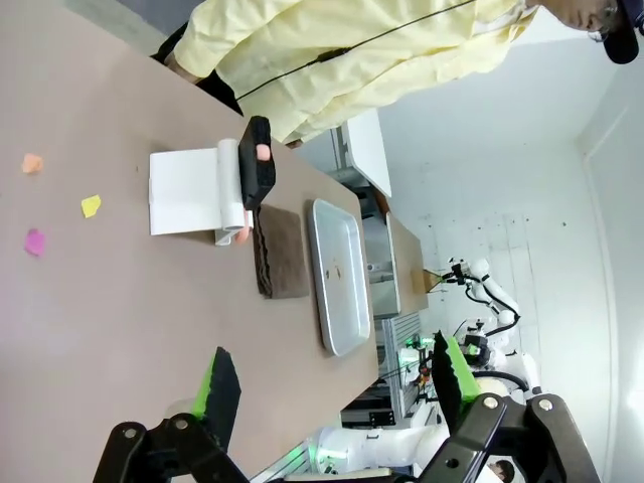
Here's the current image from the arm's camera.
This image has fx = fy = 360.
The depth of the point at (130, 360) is 33 cm.
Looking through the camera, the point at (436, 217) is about 411 cm away.
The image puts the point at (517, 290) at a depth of 358 cm.
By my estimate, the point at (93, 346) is 29 cm from the camera.
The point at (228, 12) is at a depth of 49 cm.
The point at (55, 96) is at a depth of 27 cm.
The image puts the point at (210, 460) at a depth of 8 cm.
